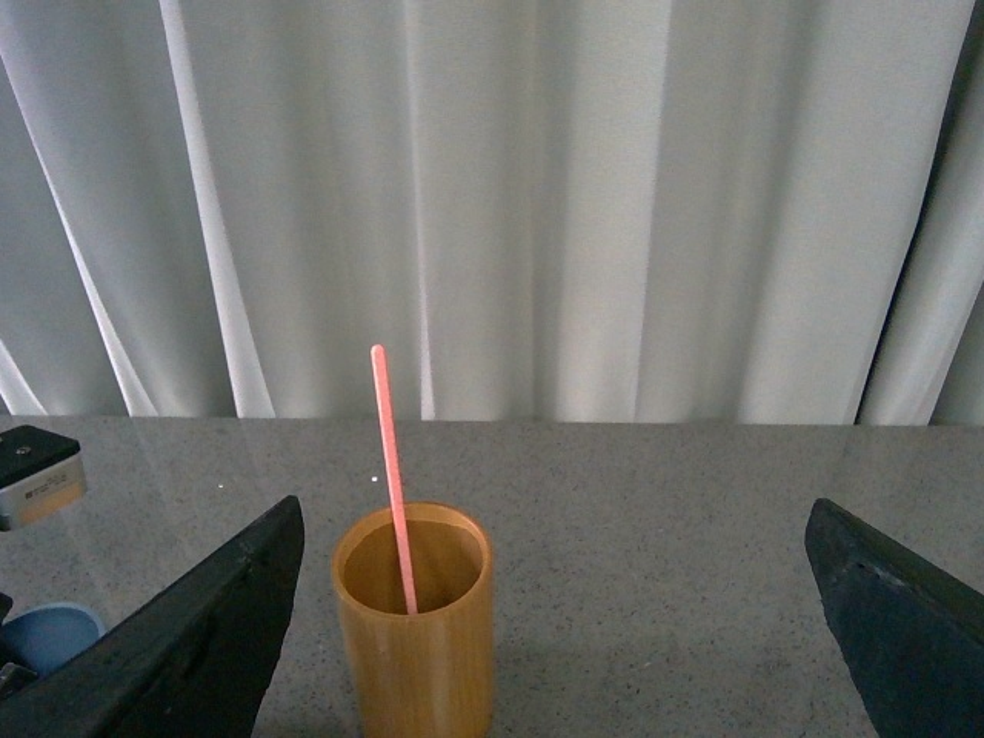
From the tips of the fingers, how far is it to the blue cup in centimetres?
=> 34.1 cm
